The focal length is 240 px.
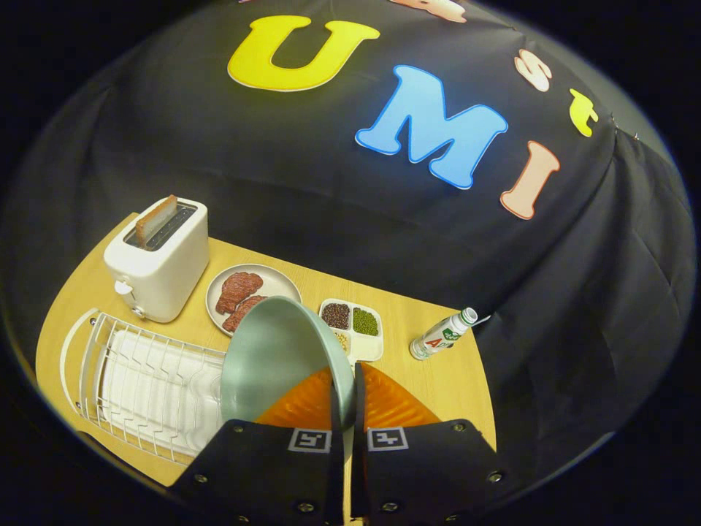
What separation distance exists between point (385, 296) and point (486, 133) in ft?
1.987

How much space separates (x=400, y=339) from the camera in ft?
1.859

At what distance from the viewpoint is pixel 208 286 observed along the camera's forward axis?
439 millimetres

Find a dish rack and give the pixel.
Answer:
(147, 383)

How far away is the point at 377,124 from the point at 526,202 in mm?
543

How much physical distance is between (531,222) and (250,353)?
2.913ft

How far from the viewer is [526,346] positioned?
709 mm

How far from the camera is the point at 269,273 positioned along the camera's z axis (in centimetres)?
54.5

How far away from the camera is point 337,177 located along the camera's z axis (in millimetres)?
560

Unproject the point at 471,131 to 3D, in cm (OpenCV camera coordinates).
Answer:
(30.6, -38.9, 46.5)

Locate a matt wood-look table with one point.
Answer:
[433,377]

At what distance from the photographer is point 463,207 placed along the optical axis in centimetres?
62.7

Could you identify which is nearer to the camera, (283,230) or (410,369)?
(410,369)

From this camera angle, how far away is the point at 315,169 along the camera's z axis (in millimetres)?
542

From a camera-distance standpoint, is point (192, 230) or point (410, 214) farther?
point (410, 214)

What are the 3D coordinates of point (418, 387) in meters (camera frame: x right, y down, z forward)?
(0.155, 0.324, 0.461)

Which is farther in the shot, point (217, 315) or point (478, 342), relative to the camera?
point (478, 342)

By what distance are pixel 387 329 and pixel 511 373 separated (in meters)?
0.684

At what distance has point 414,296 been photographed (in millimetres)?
869
